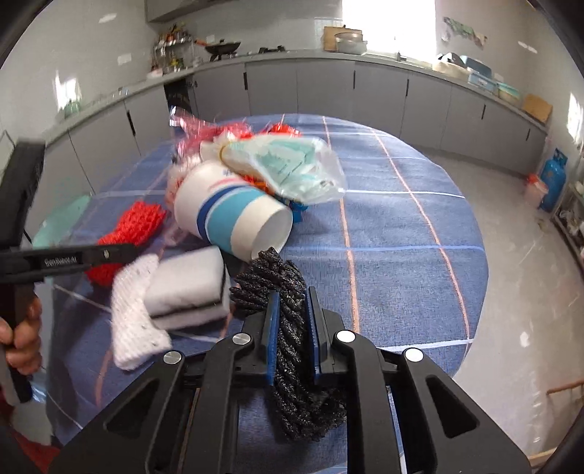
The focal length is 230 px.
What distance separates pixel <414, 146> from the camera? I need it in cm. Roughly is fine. Looks like 161 cm.
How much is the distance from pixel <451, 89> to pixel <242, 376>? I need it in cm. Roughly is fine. The distance is about 212 cm.
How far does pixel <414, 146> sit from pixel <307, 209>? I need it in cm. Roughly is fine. That's roughly 191 cm.
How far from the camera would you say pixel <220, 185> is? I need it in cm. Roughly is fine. About 17 cm.
